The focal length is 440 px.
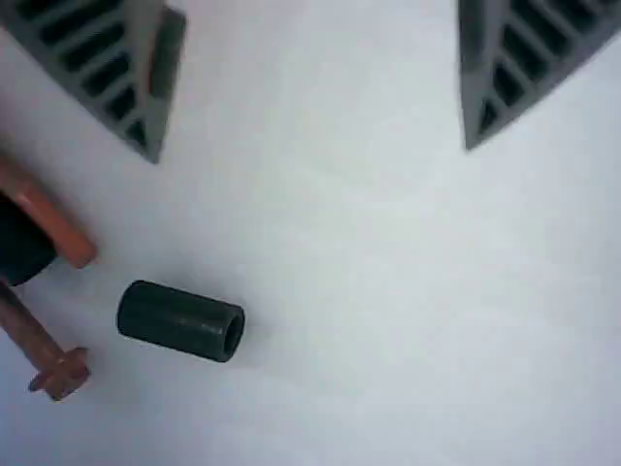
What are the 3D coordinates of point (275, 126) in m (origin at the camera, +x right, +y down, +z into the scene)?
(-0.012, -0.049, 0.214)

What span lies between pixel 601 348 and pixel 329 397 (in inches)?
5.42

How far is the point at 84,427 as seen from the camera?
0.207 m

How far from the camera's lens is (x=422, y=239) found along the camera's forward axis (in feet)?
0.714

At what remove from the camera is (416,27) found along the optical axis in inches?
8.23

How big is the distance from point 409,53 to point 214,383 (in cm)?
18.3

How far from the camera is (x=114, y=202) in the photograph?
0.213 meters

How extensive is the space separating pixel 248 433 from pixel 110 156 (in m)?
0.149

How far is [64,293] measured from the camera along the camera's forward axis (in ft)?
0.696

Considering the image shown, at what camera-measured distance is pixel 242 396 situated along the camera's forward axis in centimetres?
21.5

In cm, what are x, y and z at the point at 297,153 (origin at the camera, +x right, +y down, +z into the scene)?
(-0.1, -3.6, 21.5)

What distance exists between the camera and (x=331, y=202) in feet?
0.711

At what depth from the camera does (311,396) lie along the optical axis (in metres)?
0.219

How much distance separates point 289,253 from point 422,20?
127 mm
